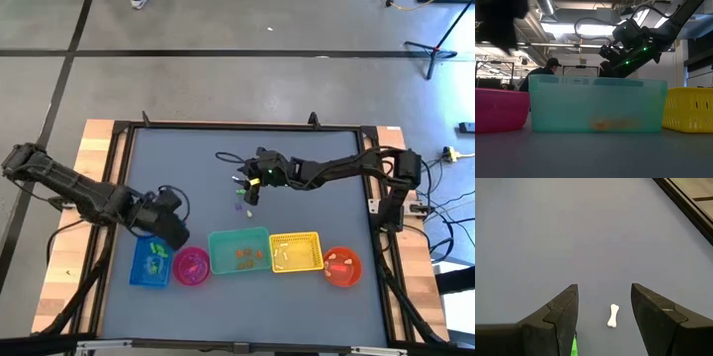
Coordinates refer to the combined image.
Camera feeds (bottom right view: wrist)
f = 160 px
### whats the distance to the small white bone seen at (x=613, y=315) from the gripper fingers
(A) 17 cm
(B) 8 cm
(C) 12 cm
(B) 8 cm

